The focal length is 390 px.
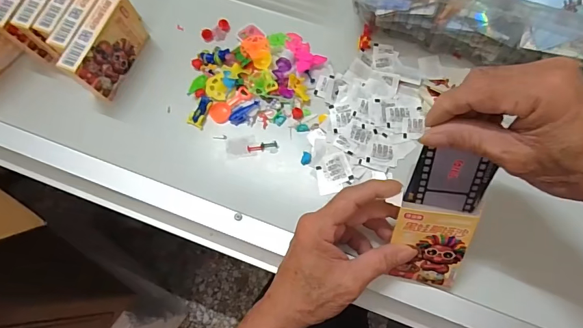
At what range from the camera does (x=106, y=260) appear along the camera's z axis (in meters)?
0.93

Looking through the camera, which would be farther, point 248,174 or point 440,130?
point 248,174

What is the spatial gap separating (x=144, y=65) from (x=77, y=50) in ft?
0.26

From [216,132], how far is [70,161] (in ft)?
0.61

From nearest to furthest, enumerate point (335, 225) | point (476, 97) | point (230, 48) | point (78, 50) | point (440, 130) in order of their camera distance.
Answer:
point (476, 97) → point (440, 130) → point (335, 225) → point (78, 50) → point (230, 48)

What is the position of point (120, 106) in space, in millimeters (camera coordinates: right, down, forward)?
(-186, -64, 469)

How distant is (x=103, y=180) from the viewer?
0.49 metres

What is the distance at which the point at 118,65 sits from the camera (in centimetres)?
46.0

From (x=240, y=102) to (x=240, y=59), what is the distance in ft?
0.16

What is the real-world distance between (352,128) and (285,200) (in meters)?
0.10

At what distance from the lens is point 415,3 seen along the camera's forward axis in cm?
38.6

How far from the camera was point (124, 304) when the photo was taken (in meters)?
0.76

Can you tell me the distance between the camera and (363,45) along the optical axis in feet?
1.46

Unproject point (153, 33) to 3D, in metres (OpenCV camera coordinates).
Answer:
(-0.159, -0.155, 0.493)

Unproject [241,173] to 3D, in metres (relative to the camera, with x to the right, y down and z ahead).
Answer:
(-0.051, 0.011, 0.435)

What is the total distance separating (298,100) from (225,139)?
0.294 feet

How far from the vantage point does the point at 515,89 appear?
21.7 cm

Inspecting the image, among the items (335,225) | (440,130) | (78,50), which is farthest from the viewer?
(78,50)

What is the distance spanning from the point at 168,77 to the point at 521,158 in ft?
1.25

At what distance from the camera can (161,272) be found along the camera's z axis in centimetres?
108.4

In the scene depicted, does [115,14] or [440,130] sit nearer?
[440,130]

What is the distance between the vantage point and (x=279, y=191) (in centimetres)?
42.4
